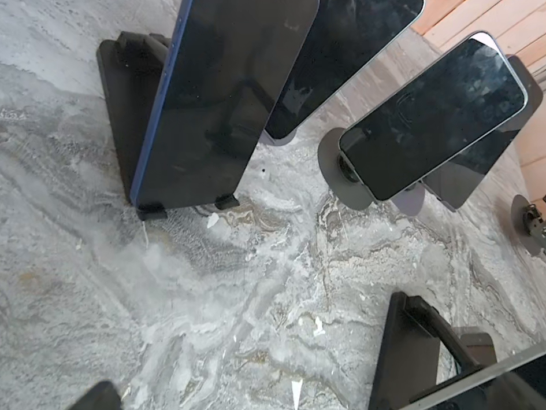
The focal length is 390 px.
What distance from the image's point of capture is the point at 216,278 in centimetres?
28.3

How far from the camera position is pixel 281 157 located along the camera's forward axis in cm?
35.2

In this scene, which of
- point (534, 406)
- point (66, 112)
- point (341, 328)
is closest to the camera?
point (534, 406)

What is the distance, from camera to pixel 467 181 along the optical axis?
394 millimetres

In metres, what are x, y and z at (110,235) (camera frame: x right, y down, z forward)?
(-0.099, 0.016, 0.252)

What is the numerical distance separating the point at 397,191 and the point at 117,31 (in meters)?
0.26

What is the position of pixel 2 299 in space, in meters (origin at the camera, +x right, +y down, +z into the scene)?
(-0.136, 0.044, 0.214)

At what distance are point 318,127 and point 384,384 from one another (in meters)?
0.23

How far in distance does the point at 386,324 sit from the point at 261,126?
0.735 feet

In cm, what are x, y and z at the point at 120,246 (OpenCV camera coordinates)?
(-9.3, 2.3, 25.3)

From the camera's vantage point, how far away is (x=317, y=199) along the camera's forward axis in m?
0.36

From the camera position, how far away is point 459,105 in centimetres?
30.3

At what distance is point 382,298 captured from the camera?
37.4cm

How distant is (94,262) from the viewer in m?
0.24

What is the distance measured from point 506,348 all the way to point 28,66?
0.55 m

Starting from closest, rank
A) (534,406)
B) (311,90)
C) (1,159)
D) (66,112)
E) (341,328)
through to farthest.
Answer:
(534,406) < (1,159) < (66,112) < (311,90) < (341,328)

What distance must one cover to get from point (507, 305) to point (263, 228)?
0.39 m

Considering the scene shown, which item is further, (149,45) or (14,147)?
(149,45)

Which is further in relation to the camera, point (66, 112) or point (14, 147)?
point (66, 112)

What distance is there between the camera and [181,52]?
0.591 feet

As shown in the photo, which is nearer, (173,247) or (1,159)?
(1,159)

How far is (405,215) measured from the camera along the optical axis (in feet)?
1.43

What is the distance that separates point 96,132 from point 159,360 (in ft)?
0.47
